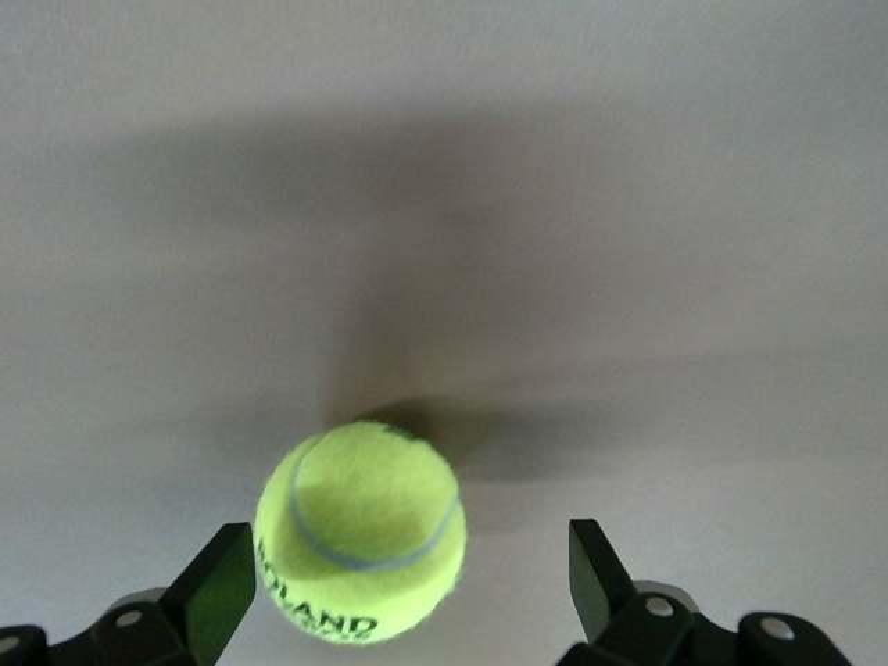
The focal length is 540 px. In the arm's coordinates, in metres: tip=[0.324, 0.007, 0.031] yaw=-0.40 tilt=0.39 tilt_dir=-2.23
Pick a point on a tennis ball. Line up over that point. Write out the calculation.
Tennis ball: pixel (358, 530)
Going straight down, the gripper lands at: (412, 530)
Offset right in the picture ≈ -0.013 m
Offset up in the picture ≈ 0.012 m
Picture right, in the arm's axes = (cos(yaw), sin(yaw)) = (cos(-0.40), sin(-0.40)) = (0.921, -0.389)
Picture up, in the arm's axes = (-sin(yaw), cos(yaw)) = (0.389, 0.921)
Move = offset right · picture right + offset up · picture up = -0.013 · (0.921, -0.389) + 0.012 · (0.389, 0.921) = (-0.007, 0.016) m
Goal = tip + move = (0.324, 0.007) + (-0.007, 0.016) = (0.317, 0.023) m
Length of the move = √((-0.007)² + 0.016²) = 0.017 m
Lined up before the move (within 0.02 m)? 0.017 < 0.02, so yes
